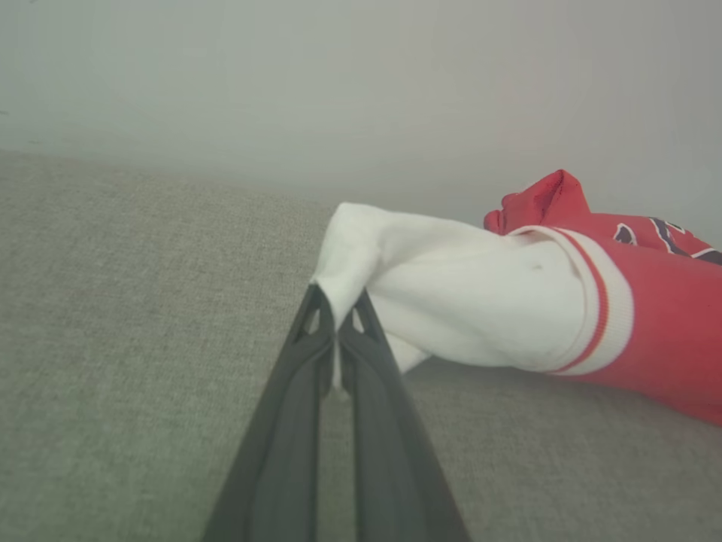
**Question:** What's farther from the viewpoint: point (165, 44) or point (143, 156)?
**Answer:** point (143, 156)

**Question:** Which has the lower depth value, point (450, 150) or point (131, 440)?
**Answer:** point (131, 440)

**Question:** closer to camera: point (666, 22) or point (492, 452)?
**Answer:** point (492, 452)

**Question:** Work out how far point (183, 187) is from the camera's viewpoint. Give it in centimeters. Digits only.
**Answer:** 22.8

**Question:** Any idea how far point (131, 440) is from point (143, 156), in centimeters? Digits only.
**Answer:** 32.6

